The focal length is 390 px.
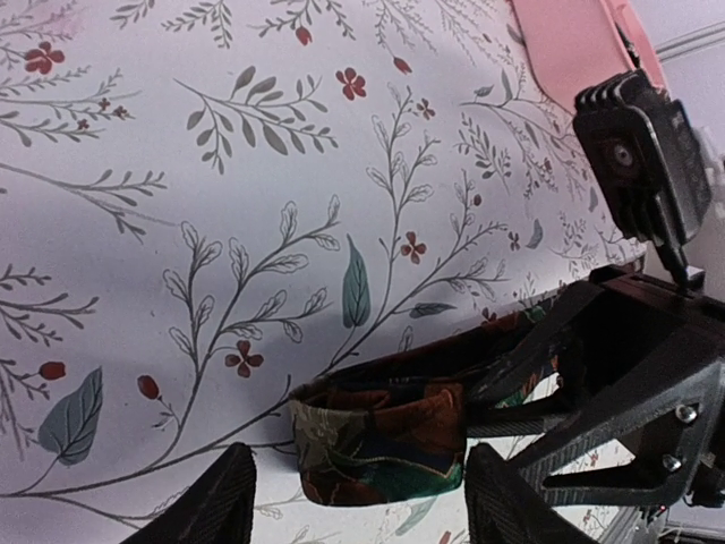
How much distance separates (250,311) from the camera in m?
0.125

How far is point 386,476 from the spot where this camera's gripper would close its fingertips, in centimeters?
1.9

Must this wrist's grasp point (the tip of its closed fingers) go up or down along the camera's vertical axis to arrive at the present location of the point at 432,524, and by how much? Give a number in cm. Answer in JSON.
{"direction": "down", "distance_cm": 7.4}

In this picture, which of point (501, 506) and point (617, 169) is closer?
point (501, 506)

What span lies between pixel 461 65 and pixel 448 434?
0.208 m

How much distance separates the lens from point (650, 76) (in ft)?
1.261

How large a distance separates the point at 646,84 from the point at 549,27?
23.4cm

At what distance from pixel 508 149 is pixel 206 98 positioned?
184 millimetres

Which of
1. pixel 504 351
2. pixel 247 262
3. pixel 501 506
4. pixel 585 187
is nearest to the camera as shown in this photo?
pixel 501 506

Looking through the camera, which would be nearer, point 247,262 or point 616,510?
point 247,262

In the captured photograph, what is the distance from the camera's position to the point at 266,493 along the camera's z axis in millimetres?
118

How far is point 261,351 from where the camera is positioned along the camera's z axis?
125 mm

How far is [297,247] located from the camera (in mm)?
137

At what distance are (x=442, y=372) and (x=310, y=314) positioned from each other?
0.209ft

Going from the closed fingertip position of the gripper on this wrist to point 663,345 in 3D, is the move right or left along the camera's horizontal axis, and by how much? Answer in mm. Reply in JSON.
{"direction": "right", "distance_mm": 92}

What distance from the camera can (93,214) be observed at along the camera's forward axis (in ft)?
0.323

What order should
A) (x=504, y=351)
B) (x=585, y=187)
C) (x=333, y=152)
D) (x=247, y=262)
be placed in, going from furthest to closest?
(x=585, y=187)
(x=504, y=351)
(x=333, y=152)
(x=247, y=262)

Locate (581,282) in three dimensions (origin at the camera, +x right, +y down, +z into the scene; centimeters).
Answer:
(9.3, 0.7, 14.4)

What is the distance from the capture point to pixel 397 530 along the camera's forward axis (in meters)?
0.147

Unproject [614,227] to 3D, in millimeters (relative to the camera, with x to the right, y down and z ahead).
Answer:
(262, -41, 338)

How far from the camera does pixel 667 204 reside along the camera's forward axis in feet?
0.300

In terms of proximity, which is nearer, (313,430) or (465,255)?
(313,430)

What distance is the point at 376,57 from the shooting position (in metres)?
0.172

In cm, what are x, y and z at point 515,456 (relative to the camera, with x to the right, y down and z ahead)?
(4.4, 5.3, 9.4)

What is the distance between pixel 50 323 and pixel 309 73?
0.135m

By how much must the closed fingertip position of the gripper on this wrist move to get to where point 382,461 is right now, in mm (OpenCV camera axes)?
(7, 7, 13)

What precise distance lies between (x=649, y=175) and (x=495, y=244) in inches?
4.55
